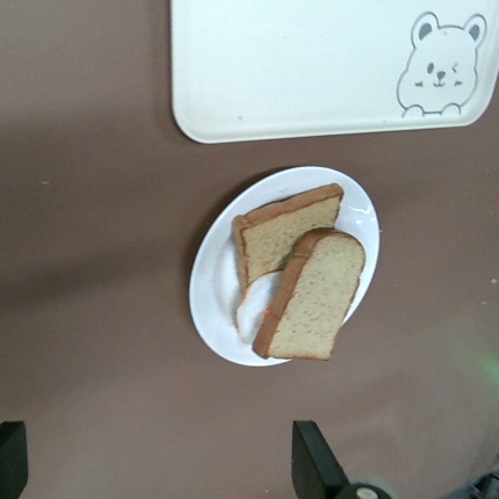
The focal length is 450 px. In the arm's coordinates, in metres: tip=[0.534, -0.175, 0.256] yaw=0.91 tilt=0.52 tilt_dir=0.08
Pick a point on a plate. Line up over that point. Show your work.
Plate: at (215, 295)
Spot straight below the gripper: (64, 208)
Gap right in the picture ≈ 0.132 m
Gap up in the picture ≈ -0.106 m
Picture right, in the arm's axes = (cos(yaw), sin(yaw)) = (cos(0.91), sin(0.91)) = (0.614, 0.790)
Picture up, in the arm's axes = (-sin(yaw), cos(yaw)) = (-0.790, 0.614)
Move = gap right · picture right + gap up · picture up = 0.132 · (0.614, 0.790) + (-0.106) · (-0.790, 0.614) = (0.165, 0.039) m
Goal = tip + move = (0.534, -0.175) + (0.165, 0.039) = (0.699, -0.136) m
Length of the move = √(0.165² + 0.039²) = 0.170 m
Lined up before the move (within 0.02 m)? 0.170 ≥ 0.02, so no
